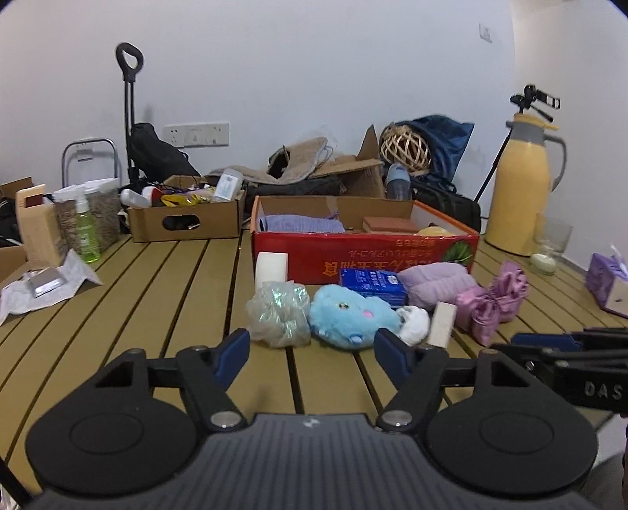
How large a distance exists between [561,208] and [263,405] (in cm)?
244.4

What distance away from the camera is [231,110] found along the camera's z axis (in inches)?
36.96

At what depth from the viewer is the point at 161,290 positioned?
0.335 metres

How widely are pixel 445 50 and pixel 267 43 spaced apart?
765mm

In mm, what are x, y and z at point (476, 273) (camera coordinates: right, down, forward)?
(269, 18, 427)

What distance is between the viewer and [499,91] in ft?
3.429

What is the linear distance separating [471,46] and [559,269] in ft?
3.780

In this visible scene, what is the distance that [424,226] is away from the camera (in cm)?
53.5

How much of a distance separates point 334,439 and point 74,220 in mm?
523

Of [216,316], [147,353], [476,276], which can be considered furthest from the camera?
[476,276]

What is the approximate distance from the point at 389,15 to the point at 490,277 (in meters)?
1.126

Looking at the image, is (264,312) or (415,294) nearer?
(264,312)

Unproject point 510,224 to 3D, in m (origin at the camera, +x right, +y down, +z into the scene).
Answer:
(0.418, -0.079, 0.514)

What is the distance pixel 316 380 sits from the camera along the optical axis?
22.3 centimetres

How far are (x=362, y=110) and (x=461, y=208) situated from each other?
21.06 inches

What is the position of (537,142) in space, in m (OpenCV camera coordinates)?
(0.474, -0.252, 0.445)

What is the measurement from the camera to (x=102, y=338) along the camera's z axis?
9.36 inches

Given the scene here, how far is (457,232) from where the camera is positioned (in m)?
0.433

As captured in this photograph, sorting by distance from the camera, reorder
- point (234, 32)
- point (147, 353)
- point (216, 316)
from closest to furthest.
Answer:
point (147, 353) < point (216, 316) < point (234, 32)

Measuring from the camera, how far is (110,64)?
737mm

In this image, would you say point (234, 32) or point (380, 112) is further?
point (380, 112)

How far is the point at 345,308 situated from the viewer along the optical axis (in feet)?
0.845

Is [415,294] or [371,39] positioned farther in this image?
[371,39]
